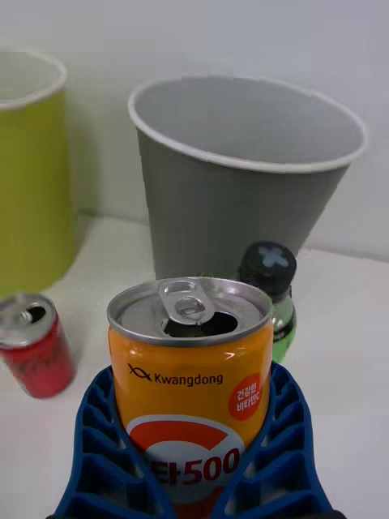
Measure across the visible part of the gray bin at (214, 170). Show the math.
True size ≈ 18.1 cm
Edge pixels: (145, 186), (361, 151)
Size in the image = √((361 - 145)² + (186 - 151)²) = 219 px
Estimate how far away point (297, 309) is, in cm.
41.7
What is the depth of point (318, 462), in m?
0.292
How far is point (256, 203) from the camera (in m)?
0.235
